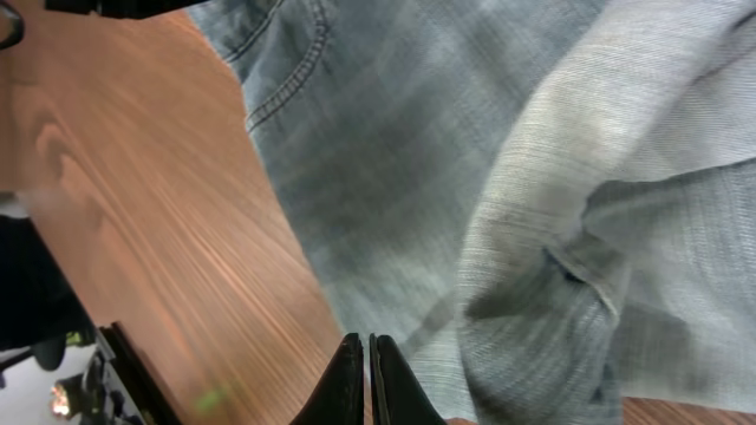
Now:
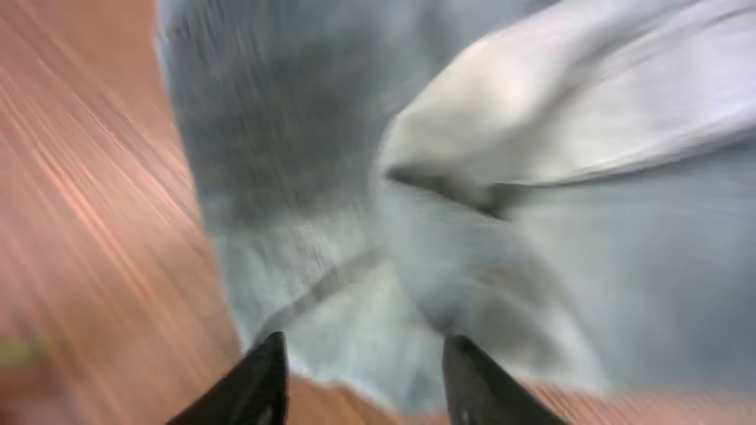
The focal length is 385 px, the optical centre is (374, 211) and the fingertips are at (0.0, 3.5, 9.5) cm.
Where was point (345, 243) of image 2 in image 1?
[444, 270]
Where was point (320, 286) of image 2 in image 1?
[430, 316]
